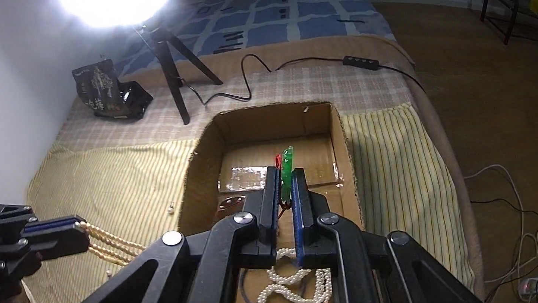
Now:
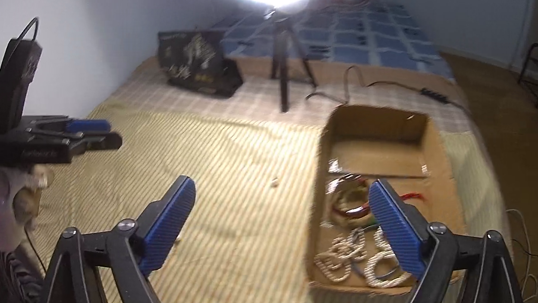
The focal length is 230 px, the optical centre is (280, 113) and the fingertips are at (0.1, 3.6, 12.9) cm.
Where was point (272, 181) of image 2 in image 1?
[169, 208]
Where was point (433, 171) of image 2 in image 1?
[344, 174]
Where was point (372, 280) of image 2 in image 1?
out of view
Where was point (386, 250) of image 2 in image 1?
[277, 284]
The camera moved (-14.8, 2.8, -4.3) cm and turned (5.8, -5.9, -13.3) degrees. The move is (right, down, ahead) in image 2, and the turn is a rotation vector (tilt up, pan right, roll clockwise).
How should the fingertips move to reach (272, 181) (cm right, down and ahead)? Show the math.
In image 1: (169, 208)
Lens distortion: too large to triangulate
Depth ~ 32.7 cm
Right of the camera ~ -1.2 cm
Down from the camera ~ 10.0 cm
From the fingertips = (right, down, depth) - fingertips = (-1.2, 10.0, 32.7) - (0.1, 3.6, 12.9) = (-1.3, 6.4, 19.8) cm
Would closing now pinch that exact spot? no
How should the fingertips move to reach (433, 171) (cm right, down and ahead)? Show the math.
In image 1: (344, 174)
Lens distortion: too large to triangulate
Depth ~ 27.1 cm
Right of the camera ~ 22.2 cm
Down from the camera ~ 8.5 cm
From the fingertips = (right, down, depth) - fingertips = (22.2, 8.5, 27.1) - (0.1, 3.6, 12.9) = (22.1, 4.9, 14.2) cm
Would closing now pinch that exact spot? no
